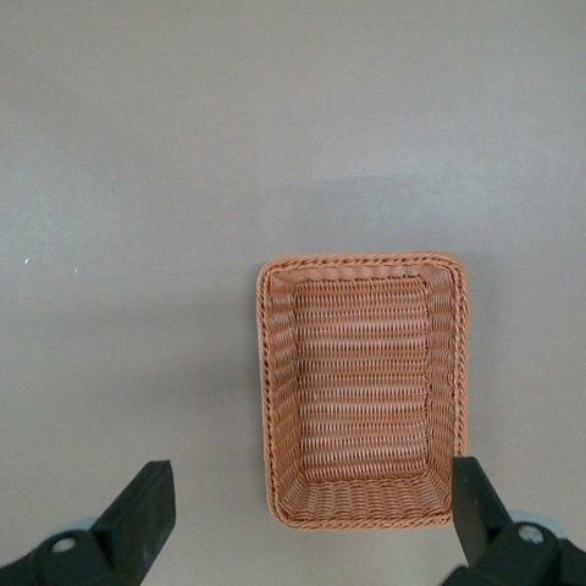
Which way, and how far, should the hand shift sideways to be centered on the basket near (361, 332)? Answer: Right: 3.6cm.
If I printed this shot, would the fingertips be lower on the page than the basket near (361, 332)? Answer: Yes.
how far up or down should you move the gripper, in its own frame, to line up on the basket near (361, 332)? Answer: Down: 3.9cm.
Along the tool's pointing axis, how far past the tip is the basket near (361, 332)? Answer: 43.4cm.
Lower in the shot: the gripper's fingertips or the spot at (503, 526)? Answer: The spot at (503, 526).
